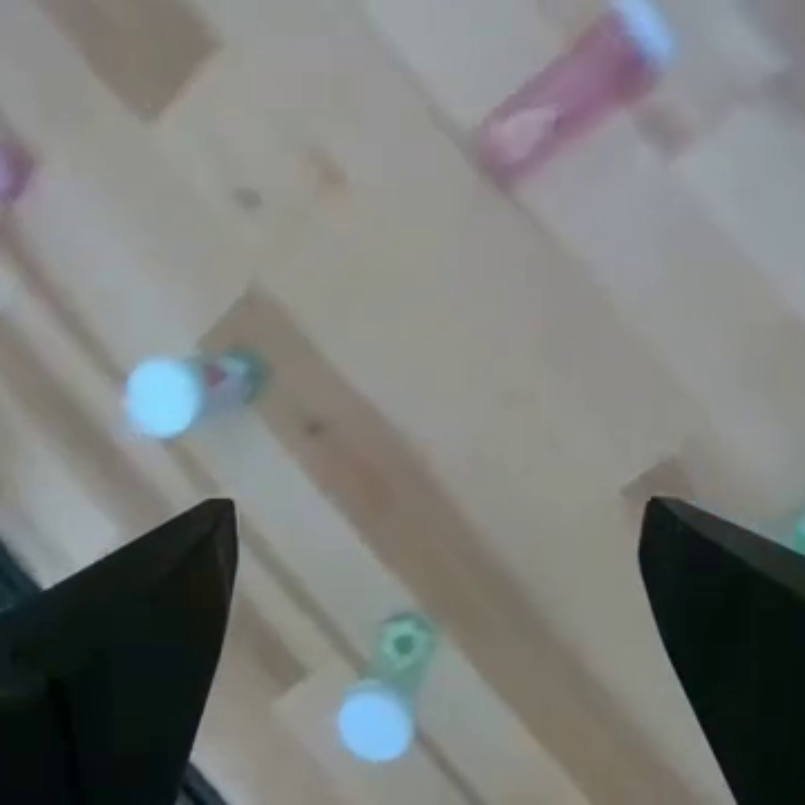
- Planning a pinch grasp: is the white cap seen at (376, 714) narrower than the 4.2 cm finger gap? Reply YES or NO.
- YES
